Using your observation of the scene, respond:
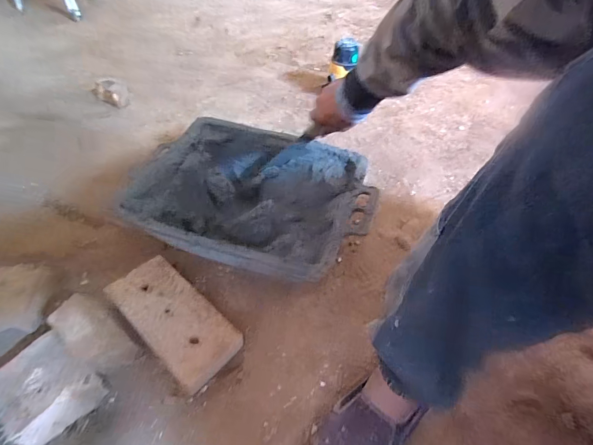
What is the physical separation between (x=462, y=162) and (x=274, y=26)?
1273mm

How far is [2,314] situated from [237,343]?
400 millimetres

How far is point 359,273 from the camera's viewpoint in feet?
2.141

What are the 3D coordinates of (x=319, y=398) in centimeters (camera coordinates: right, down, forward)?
(3.5, 27.0, 49.7)

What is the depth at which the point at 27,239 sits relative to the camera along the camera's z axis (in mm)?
675

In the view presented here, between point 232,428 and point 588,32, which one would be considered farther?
point 232,428

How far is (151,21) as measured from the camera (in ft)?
5.567

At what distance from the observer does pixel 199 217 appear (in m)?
0.696

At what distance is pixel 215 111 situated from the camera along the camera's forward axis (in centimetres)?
107.0

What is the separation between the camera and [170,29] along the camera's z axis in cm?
160.3

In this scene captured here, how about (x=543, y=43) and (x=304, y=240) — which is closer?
(x=543, y=43)

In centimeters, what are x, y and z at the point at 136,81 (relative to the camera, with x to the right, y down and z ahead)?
(-60.3, -53.3, 122.5)

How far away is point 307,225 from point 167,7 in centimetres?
198.2

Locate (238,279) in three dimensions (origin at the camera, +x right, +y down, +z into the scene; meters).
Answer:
(-0.114, 0.111, 0.635)

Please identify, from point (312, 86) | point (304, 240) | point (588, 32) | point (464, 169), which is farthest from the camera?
point (312, 86)

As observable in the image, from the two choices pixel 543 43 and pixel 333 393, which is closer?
pixel 543 43

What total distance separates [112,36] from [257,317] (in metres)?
1.570

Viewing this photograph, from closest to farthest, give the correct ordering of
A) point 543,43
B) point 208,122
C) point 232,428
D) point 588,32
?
point 588,32
point 543,43
point 232,428
point 208,122

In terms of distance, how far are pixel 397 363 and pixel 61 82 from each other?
1.374 meters

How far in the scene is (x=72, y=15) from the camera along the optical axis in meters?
1.674

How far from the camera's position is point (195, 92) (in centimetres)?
116.6

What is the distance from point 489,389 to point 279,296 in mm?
379

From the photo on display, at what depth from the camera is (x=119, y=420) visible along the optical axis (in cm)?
47.3
